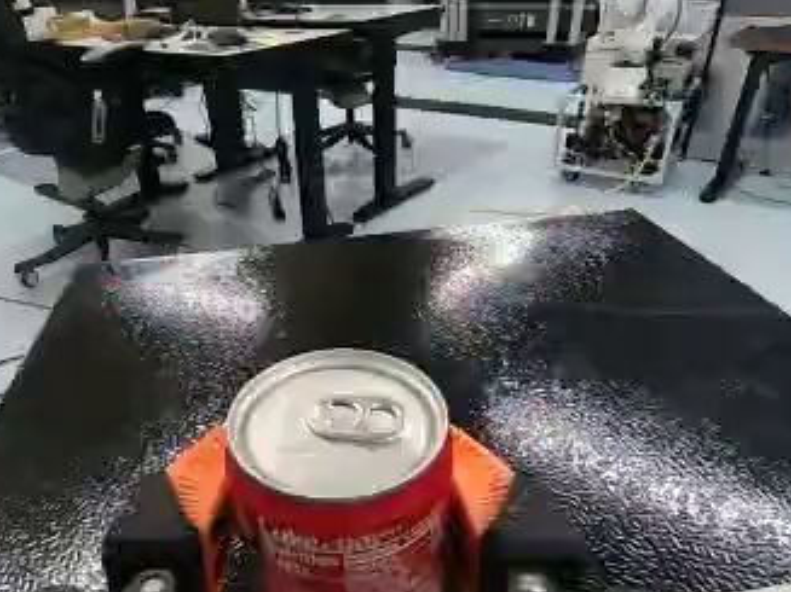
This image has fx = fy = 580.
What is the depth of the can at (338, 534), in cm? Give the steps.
Real span: about 4.5 cm
Edge pixels: (255, 534), (441, 534)
Span in pixels = 441 - 255 = 186 px
Depth = focal length * real span / span in pixels = 580 * 4.5 / 186 = 14.0 cm
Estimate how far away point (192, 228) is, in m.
2.563
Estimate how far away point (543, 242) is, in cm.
45.2
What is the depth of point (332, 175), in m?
3.035
